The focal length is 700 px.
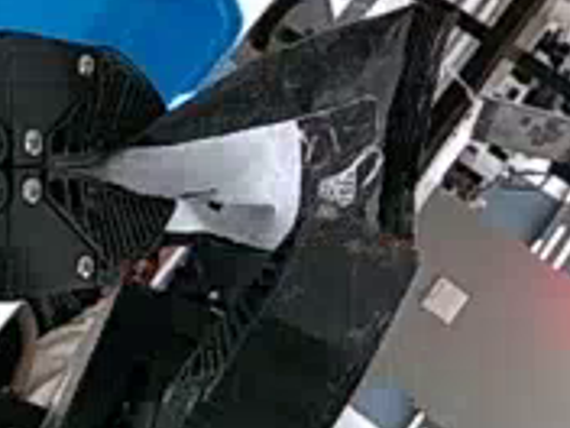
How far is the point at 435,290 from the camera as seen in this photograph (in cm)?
249.0

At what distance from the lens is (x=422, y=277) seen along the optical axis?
98.68 inches

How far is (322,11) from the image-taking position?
311.7cm

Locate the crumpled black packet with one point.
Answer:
[354,160]

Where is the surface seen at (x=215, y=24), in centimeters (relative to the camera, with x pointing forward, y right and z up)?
(58.8, -5.5, 15.8)

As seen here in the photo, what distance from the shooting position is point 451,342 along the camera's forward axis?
2.454 m

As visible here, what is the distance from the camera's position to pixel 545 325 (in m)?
2.397

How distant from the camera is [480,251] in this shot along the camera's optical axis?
2492 millimetres

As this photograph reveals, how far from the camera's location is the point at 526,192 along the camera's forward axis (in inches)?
371.98

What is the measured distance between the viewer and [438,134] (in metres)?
1.301
